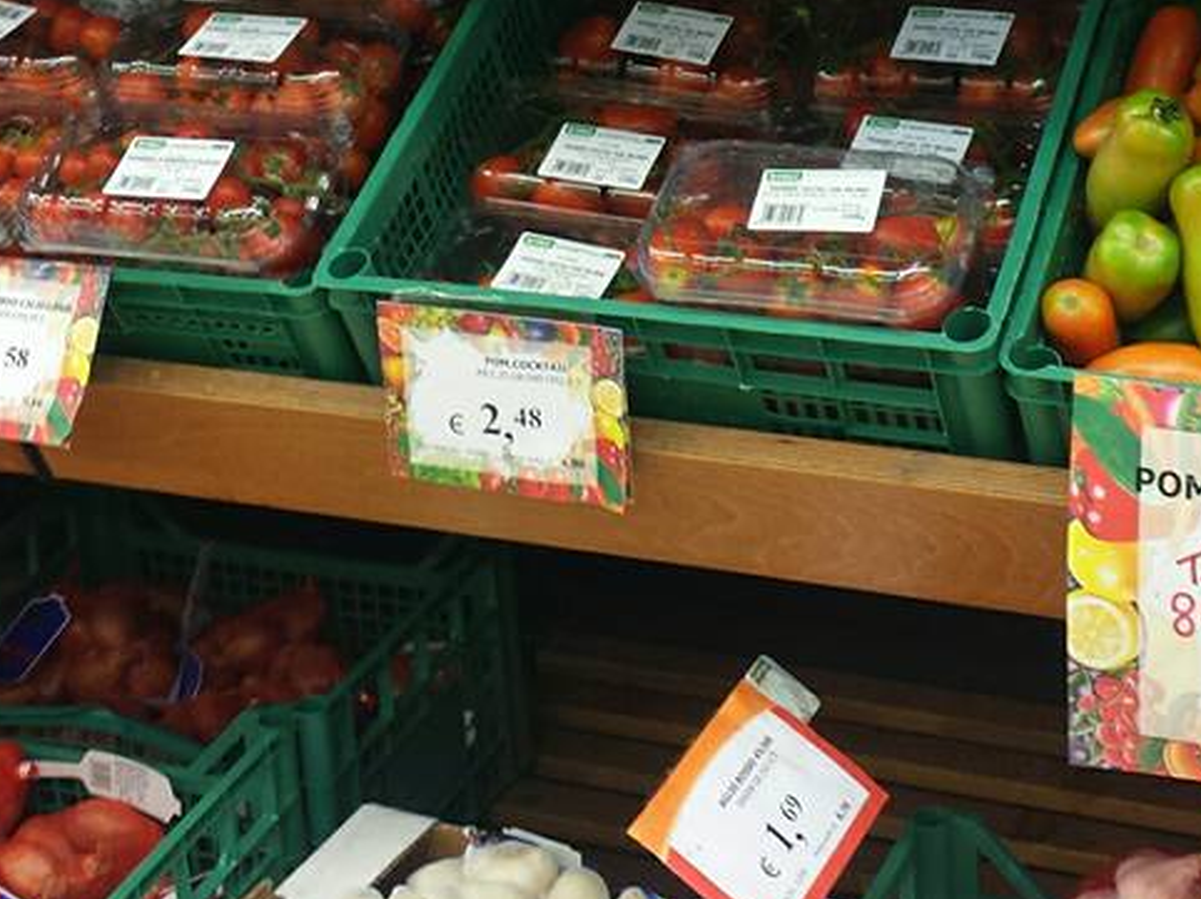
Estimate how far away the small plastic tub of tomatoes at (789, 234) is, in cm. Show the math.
Edge pixels: (643, 223), (977, 256)
Physical size ≈ 20.9 cm
Size in the image = √((977 − 643)² + (256 − 223)²) = 336 px
Focal length ≈ 2390 px
Distance from the camera = focal length × physical size / size in the image = 2390 × 20.9 / 336 = 148.7 cm
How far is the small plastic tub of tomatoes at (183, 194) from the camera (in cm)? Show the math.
Edge pixels: (31, 192), (343, 213)
Physical size ≈ 21.2 cm
Size in the image = √((343 − 31)² + (213 − 192)²) = 313 px
Distance from the camera = focal length × physical size / size in the image = 2390 × 21.2 / 313 = 161.9 cm
